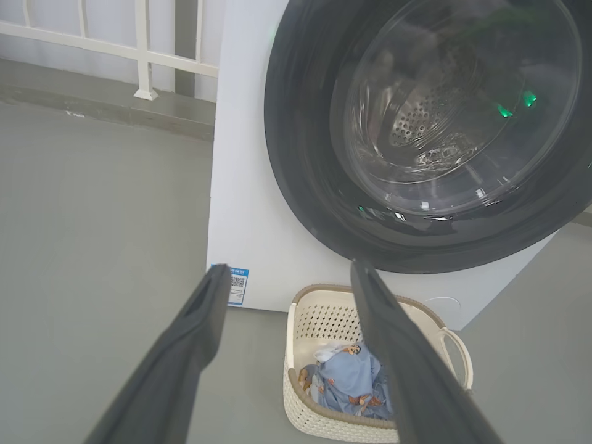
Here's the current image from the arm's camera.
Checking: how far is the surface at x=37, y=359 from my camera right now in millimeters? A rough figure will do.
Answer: 423mm
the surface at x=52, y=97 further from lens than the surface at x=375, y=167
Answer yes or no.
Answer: yes
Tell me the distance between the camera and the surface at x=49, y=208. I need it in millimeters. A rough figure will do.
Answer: 637mm
